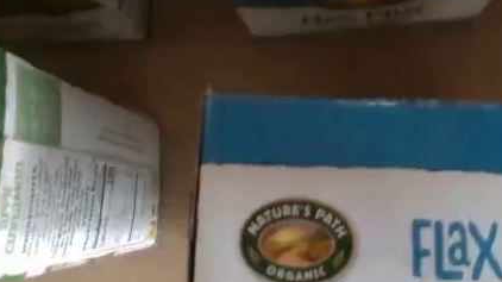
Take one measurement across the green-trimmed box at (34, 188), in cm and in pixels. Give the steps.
Actual size ≈ 6.3 cm
Opposite edges: (34, 68), (34, 274)
Apparent size = 274 − 68 = 206 px
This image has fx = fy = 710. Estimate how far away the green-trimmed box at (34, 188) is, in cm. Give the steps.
Depth = focal length × actual size / apparent size = 710 × 6.3 / 206 = 21.7 cm
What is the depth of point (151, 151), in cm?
37.0
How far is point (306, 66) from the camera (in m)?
0.396
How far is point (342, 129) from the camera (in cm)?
19.0
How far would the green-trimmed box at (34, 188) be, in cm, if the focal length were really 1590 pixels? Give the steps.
Depth = focal length × actual size / apparent size = 1590 × 6.3 / 206 = 48.6 cm
